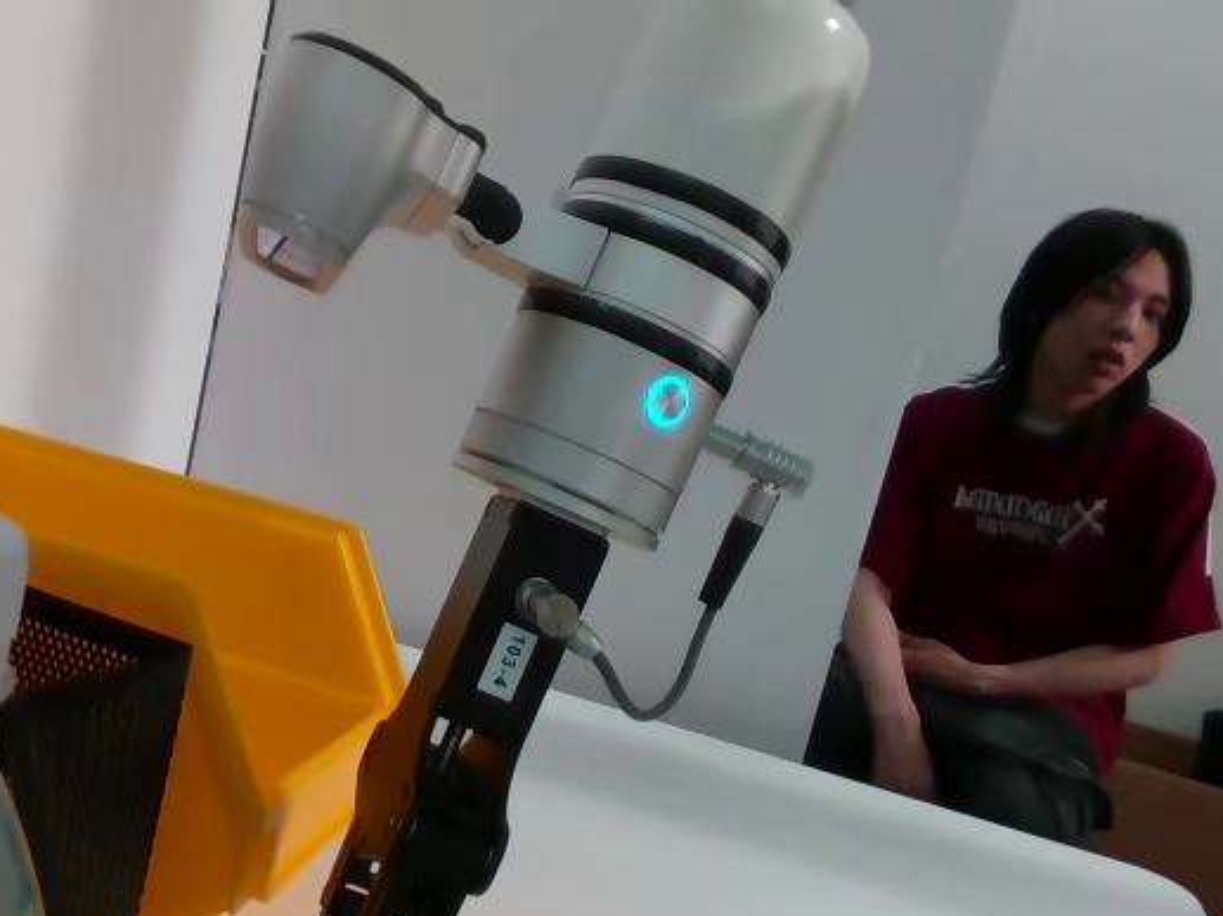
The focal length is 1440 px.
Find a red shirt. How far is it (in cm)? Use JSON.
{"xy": [1020, 545], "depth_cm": 211.0}
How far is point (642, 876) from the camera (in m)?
0.587
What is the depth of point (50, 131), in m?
0.675
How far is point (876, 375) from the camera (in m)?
0.803
